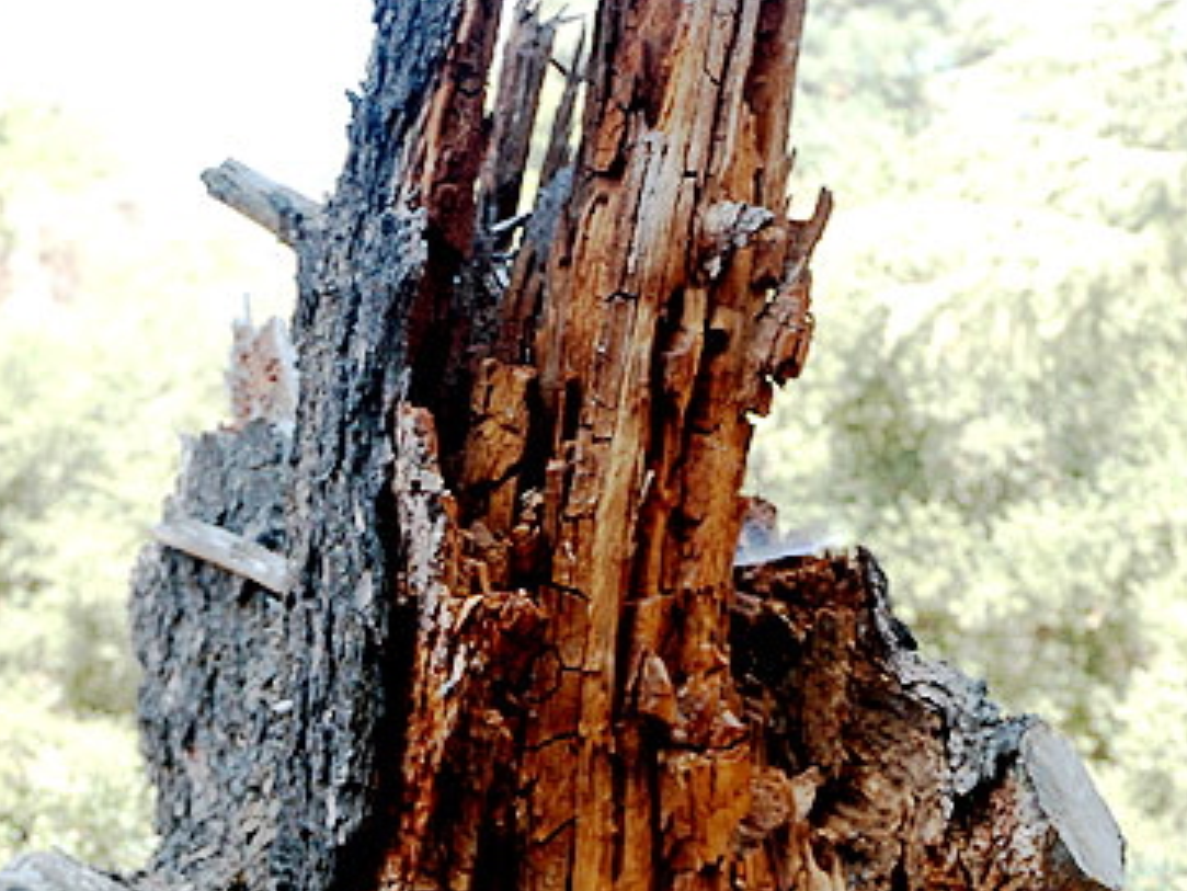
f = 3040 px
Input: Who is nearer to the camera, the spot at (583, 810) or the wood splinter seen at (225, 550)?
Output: the spot at (583, 810)
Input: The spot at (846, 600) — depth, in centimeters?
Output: about 170.6 cm
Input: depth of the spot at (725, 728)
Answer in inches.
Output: about 63.2 in
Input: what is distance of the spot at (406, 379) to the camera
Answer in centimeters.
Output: about 161.0 cm
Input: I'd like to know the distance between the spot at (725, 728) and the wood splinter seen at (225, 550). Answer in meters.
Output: about 0.409 m
